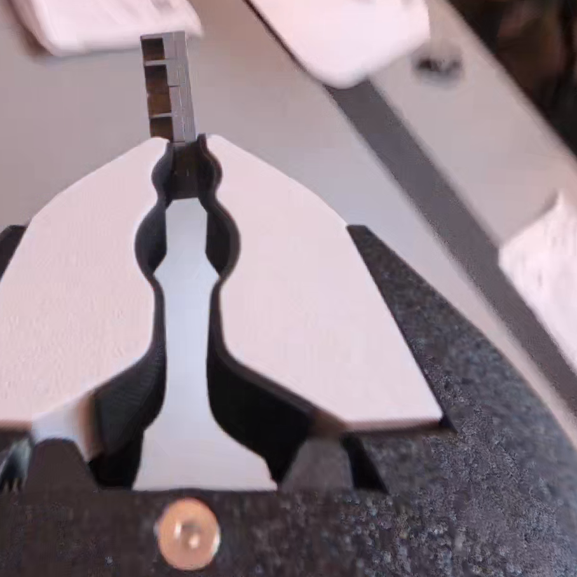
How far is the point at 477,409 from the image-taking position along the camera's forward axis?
0.248 ft

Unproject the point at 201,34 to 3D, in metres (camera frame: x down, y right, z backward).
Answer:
(-0.150, -0.051, -0.272)

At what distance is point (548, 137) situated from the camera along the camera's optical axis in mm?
442

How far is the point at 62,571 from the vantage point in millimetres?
51

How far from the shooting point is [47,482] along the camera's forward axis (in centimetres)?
5.9

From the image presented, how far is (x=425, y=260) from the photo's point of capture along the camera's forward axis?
1.046 ft

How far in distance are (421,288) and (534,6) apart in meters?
2.318

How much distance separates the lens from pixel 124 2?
237 millimetres

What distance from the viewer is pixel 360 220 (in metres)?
0.300

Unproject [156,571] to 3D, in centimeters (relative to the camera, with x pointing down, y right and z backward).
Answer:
(2.5, -1.3, -5.3)

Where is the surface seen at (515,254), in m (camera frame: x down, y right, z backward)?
(-0.029, 0.139, -0.364)

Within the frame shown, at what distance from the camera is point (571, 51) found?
201.8 centimetres

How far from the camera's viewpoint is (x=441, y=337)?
8.3 centimetres
